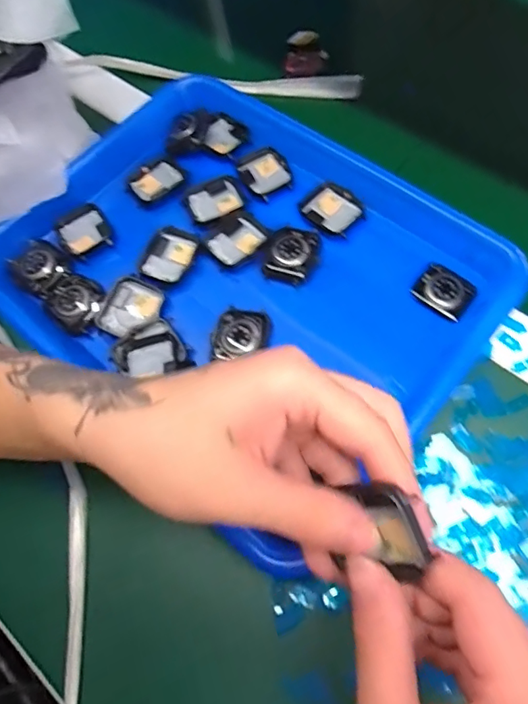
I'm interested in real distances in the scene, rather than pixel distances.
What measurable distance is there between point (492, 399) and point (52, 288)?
316 mm

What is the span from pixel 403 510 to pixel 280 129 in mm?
321

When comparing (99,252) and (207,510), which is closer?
(207,510)

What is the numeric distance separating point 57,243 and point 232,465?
0.288m

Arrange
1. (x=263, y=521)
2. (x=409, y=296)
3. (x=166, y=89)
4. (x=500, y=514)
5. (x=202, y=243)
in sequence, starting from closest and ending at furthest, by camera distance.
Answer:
(x=263, y=521), (x=500, y=514), (x=409, y=296), (x=202, y=243), (x=166, y=89)

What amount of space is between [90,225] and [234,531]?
0.261 metres

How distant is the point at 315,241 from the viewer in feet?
1.157

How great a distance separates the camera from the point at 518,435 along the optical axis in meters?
0.287

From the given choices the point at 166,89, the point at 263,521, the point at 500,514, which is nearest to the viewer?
the point at 263,521

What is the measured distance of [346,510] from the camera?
183 mm

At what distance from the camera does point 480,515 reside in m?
0.279

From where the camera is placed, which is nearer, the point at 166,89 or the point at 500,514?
the point at 500,514

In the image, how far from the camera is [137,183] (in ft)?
1.317

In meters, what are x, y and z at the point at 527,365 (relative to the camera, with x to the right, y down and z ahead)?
(0.170, 0.008, 0.302)

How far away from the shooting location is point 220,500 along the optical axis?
0.614 ft

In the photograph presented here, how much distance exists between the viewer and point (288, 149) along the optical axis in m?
0.384

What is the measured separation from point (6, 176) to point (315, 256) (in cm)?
23.6

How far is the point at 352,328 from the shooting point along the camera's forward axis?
33.6 cm

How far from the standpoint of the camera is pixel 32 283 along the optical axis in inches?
15.04

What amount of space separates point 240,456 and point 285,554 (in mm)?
110

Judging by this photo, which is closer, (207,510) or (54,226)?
(207,510)

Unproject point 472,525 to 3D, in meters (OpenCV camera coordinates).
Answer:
(0.120, 0.097, 0.278)

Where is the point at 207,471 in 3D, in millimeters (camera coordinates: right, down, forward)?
(-19, 42, 187)
